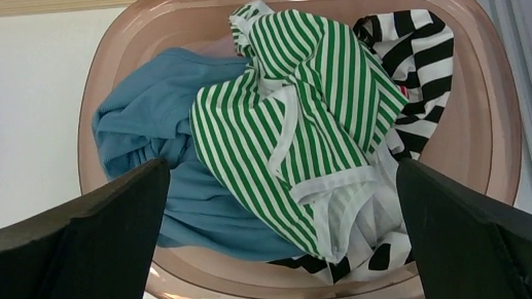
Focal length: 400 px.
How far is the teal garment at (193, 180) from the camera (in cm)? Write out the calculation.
Physical span ≈ 19.5 cm
Endpoints: (159, 56), (212, 249)
Span in pixels = √((212 − 159)² + (249 − 56)²) = 200 px
Distance from the camera = focal length × physical span / span in pixels = 400 × 19.5 / 200 = 39.0 cm
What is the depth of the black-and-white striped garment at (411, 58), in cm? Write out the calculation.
Physical span ≈ 13.5 cm
Endpoints: (396, 11), (435, 129)
Span in pixels = √((435 − 396)² + (129 − 11)²) = 124 px
Distance from the camera = focal length × physical span / span in pixels = 400 × 13.5 / 124 = 43.5 cm
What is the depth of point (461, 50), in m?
0.424
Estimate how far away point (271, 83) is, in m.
0.379
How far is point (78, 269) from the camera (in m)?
0.086
